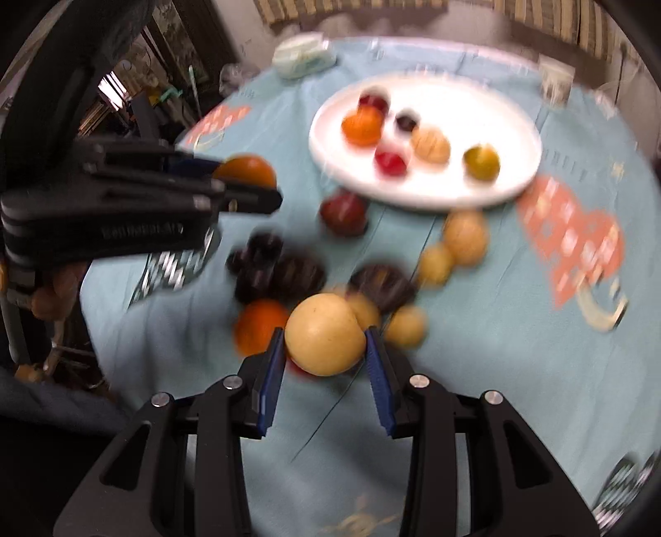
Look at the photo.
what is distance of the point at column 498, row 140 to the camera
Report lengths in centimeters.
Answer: about 21.0 centimeters
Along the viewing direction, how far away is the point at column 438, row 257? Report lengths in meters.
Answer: about 0.164 meters
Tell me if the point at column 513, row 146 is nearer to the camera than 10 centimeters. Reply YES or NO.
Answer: NO
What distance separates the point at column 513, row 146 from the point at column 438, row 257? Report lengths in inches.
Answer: about 7.1 inches
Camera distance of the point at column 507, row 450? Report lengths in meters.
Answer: about 0.041 meters
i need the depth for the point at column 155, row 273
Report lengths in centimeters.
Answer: about 26.4 centimeters
